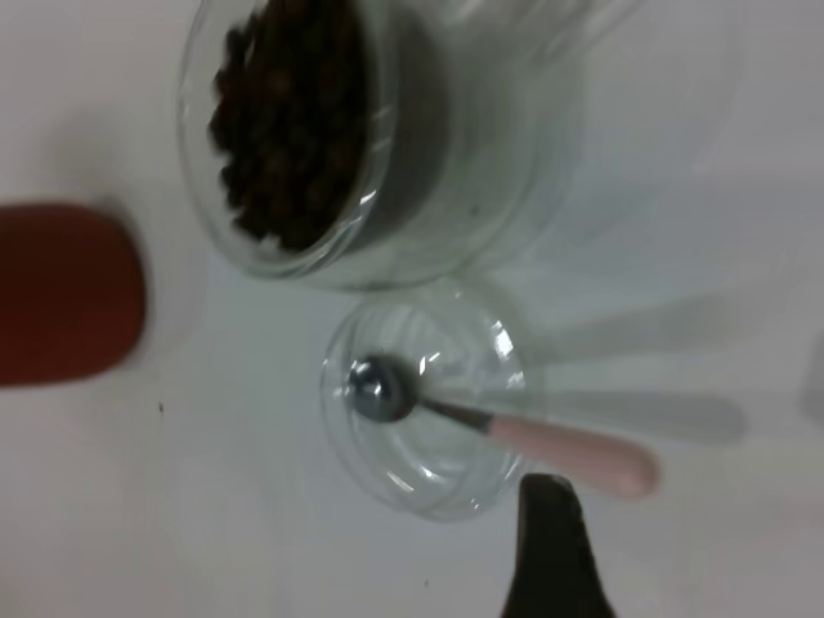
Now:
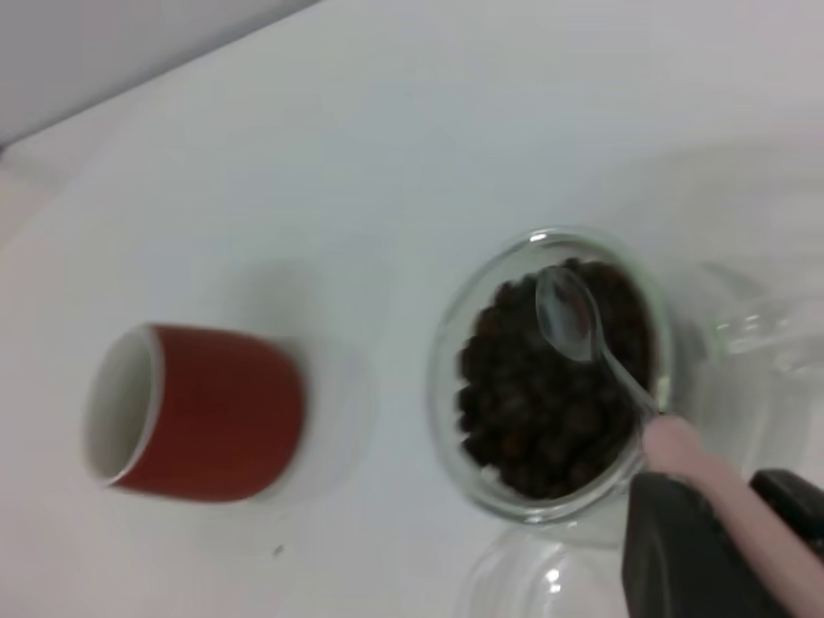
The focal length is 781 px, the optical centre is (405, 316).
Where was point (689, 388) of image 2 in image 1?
[469, 107]
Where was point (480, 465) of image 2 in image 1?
[257, 237]
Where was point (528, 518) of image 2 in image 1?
[301, 268]
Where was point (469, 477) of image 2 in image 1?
[246, 251]
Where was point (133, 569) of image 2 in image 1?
[39, 475]
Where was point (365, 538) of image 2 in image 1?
[226, 369]
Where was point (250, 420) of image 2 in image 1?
[75, 286]
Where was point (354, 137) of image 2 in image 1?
out of view
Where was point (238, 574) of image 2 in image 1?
[129, 445]
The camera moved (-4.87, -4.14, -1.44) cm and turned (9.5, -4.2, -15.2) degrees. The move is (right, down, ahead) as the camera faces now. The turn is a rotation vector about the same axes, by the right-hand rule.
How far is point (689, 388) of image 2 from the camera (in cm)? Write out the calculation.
Match in image 1: (469, 107)
Lens distortion: small
With the camera's turn undone = (469, 107) rotated by (-9.5, 4.2, 15.2) degrees = (559, 269)
Shift in x = 559 − 689 = -130 px
Pixels from centre = 559 − 405 = 154 px
Depth = (focal length × move right − pixels from centre × move ahead) ÷ shift = (781 × (-4.87) − 154 × (-1.44)) ÷ (-130) = (-3803.47 − (-221.76)) ÷ (-130) = -3581.71 ÷ (-130) = 27.6 cm
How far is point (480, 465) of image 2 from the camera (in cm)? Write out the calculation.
Match in image 1: (257, 237)
Lens distortion: small
With the camera's turn undone = (257, 237) rotated by (-9.5, 4.2, 15.2) degrees = (324, 338)
Shift in x = 324 − 480 = -156 px
Pixels from centre = 324 − 405 = -81 px
Depth = (focal length × move right − pixels from centre × move ahead) ÷ shift = (781 × (-4.87) − (-81) × (-1.44)) ÷ (-156) = (-3803.47 − 116.64) ÷ (-156) = -3920.11 ÷ (-156) = 25.1 cm
